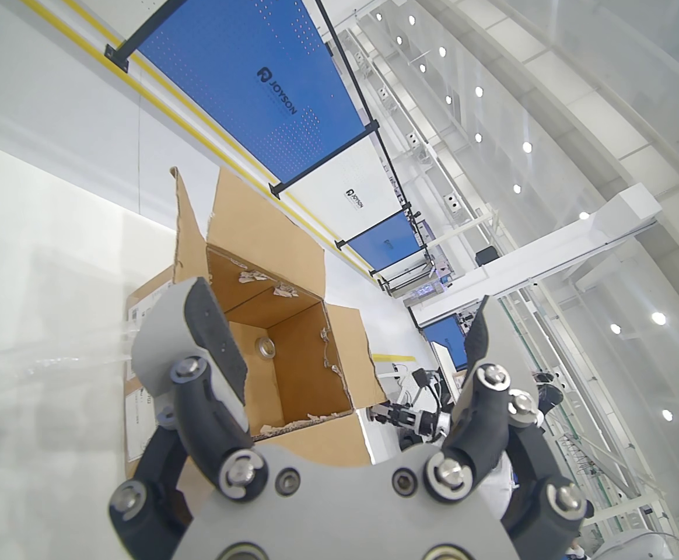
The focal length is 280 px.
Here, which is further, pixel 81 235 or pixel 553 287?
pixel 553 287

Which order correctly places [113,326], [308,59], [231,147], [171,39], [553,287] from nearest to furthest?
[113,326]
[171,39]
[308,59]
[231,147]
[553,287]

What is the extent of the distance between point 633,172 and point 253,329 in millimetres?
6065

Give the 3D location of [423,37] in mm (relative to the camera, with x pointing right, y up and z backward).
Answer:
(1828, 5333, -5895)

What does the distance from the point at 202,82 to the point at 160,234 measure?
192.8cm

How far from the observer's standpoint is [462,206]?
5.96m

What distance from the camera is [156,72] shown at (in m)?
1.74

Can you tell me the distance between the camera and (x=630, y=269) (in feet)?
15.16

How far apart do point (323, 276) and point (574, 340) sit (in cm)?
710.6

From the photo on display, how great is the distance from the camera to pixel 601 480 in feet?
15.62

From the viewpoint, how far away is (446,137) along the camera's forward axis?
629.1 cm

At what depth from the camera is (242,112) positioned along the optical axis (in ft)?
6.91

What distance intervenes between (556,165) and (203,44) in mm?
5979

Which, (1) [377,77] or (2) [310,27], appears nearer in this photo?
(2) [310,27]

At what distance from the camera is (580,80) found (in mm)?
4296

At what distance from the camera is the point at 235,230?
39.7 centimetres

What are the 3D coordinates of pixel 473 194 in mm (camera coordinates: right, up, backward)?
(2958, 1892, -6080)

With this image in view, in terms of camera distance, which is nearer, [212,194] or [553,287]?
[212,194]

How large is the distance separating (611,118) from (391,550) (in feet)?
21.70

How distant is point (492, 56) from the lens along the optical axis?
509.9 centimetres

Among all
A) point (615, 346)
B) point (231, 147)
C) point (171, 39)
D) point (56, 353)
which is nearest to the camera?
point (56, 353)

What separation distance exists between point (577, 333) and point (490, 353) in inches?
292.89

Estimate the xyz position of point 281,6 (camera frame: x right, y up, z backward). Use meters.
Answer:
(-0.347, 1.614, -1.586)
